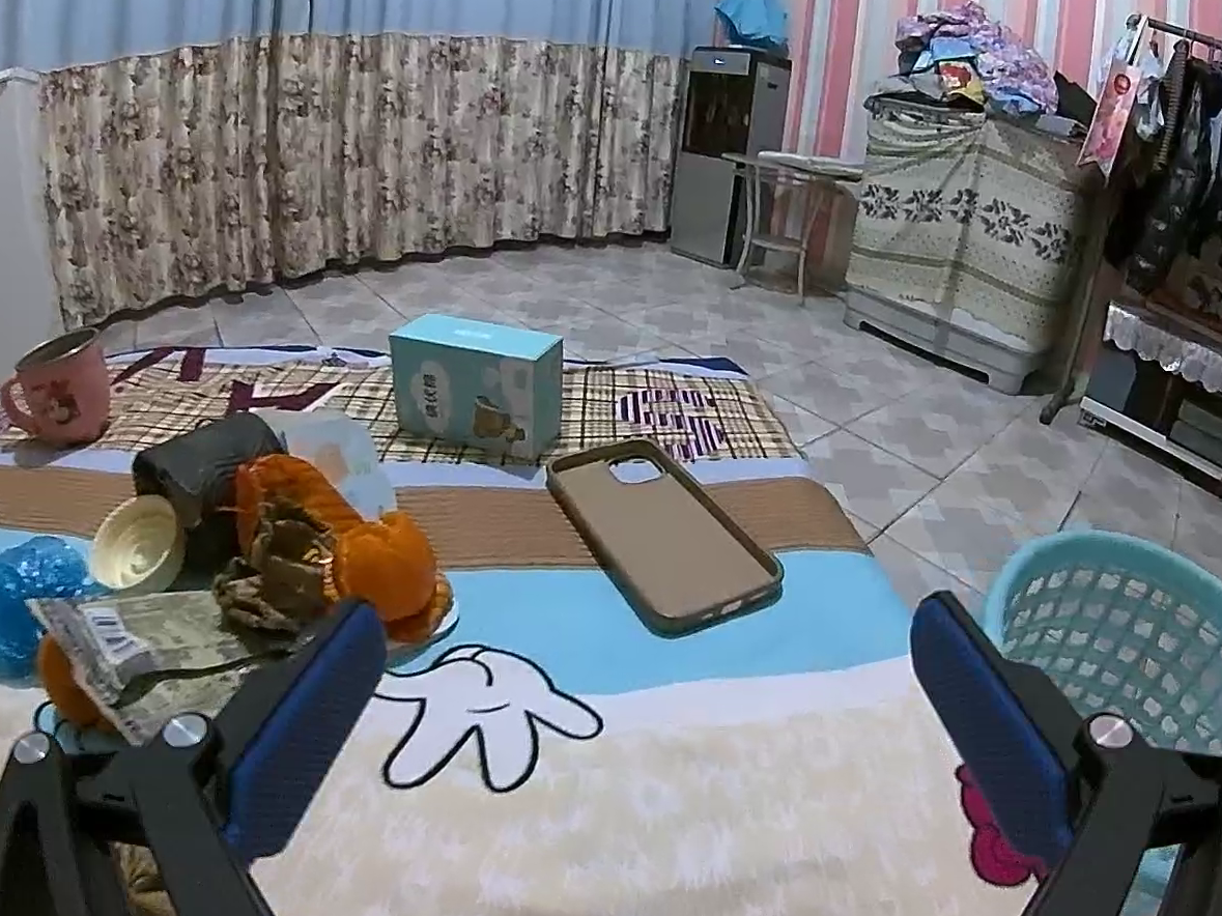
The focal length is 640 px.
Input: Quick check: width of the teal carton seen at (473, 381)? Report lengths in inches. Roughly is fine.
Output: approx. 3 in
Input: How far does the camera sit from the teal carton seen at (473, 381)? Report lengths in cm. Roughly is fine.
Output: approx. 39 cm
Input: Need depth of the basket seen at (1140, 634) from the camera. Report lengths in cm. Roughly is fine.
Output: approx. 32 cm
